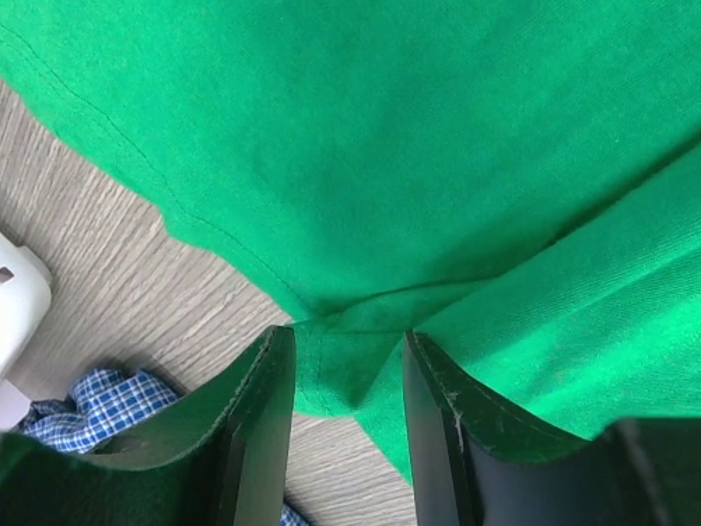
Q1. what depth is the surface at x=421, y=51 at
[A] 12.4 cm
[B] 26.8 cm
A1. A

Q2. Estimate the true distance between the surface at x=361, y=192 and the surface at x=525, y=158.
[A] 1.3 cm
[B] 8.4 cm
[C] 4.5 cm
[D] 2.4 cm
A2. C

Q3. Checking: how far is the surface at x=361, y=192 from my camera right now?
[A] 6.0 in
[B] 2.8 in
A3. A

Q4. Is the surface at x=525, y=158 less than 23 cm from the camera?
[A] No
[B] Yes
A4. B

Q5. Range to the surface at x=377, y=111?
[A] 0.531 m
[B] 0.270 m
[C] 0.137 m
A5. C

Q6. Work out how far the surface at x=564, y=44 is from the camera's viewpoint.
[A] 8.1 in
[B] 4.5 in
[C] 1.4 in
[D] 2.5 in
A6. B

